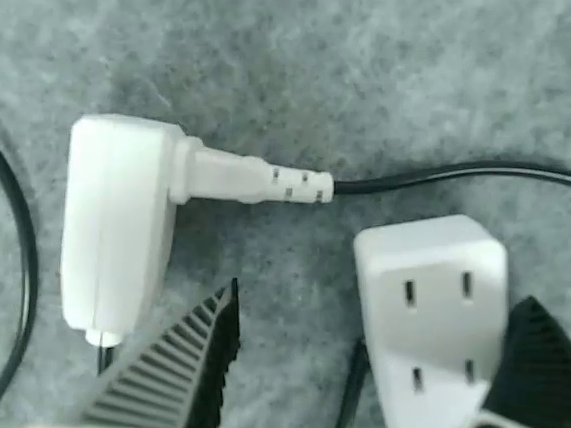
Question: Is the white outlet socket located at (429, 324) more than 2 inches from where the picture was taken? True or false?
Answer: True

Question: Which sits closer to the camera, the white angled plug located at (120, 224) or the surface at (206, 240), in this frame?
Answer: The white angled plug located at (120, 224)

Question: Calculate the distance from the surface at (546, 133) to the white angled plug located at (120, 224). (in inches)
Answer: 4.3 inches

